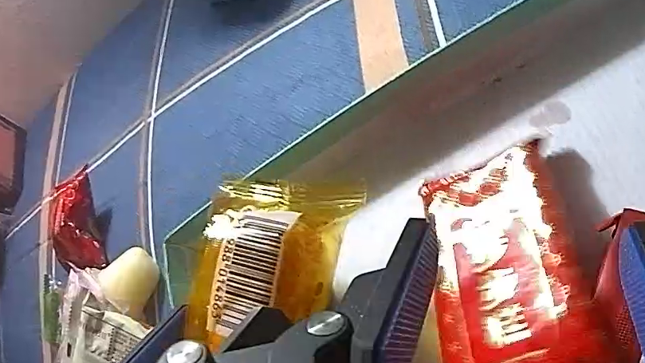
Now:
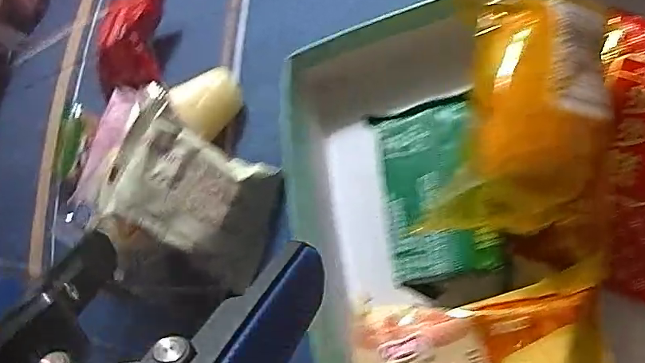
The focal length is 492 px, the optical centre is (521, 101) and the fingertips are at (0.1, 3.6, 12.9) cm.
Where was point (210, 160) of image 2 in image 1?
[132, 332]
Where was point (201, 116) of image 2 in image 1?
[124, 293]
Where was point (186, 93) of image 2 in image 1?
[111, 275]
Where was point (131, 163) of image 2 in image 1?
[77, 341]
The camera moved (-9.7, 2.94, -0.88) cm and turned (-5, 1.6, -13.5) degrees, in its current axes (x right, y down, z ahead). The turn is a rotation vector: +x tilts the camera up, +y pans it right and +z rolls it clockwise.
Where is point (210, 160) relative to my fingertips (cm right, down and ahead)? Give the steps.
In image 1: (132, 332)
Lens distortion: too large to triangulate
Depth by eye ≈ 19.2 cm
Right of the camera ≈ -14.3 cm
Down from the camera ≈ 2.7 cm
Offset = (right, down, depth) − fingertips = (-14.3, 2.7, 19.2) − (0.1, 3.6, 12.9) = (-14.4, -0.9, 6.3) cm
Between the fingers? no
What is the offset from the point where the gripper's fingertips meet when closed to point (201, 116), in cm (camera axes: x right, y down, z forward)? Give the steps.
In image 1: (124, 293)
Lens distortion: too large to triangulate
Depth by eye ≈ 21.6 cm
Right of the camera ≈ -16.6 cm
Down from the camera ≈ 0.8 cm
Offset = (right, down, depth) − fingertips = (-16.6, 0.8, 21.6) − (0.1, 3.6, 12.9) = (-16.7, -2.8, 8.7) cm
Between the fingers? no
